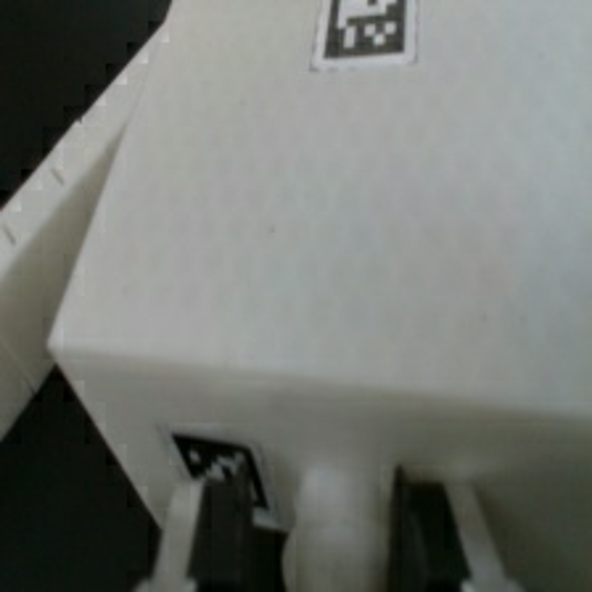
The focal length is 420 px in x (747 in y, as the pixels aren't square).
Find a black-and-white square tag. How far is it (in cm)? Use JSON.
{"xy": [350, 33], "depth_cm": 10.6}
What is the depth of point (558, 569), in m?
0.086
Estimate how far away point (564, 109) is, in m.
0.085
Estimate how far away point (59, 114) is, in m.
0.225
